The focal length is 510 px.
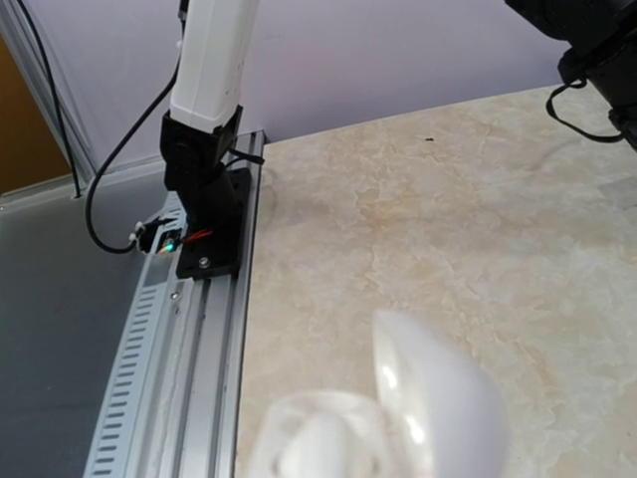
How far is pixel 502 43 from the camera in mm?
686

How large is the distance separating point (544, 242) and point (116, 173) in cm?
62.9

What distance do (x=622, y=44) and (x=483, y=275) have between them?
0.221 meters

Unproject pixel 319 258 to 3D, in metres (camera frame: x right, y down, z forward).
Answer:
(0.006, 0.019, 0.508)

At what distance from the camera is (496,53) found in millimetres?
696

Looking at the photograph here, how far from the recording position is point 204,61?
43.3cm

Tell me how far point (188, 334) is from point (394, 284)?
0.197 meters

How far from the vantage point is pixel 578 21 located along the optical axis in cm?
32.0

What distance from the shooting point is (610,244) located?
0.425 m

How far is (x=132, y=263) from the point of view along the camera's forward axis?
1.889 feet

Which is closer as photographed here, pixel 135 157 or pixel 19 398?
pixel 19 398

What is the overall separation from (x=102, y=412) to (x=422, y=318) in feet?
0.950

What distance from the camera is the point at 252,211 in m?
0.601

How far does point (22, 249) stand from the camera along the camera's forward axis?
0.669 m

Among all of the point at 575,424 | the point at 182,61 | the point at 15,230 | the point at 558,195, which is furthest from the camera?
the point at 15,230

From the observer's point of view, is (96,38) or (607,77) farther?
(96,38)

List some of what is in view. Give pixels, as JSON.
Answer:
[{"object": "case", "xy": [427, 398]}]

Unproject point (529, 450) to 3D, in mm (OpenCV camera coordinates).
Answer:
(143, 140, 307)
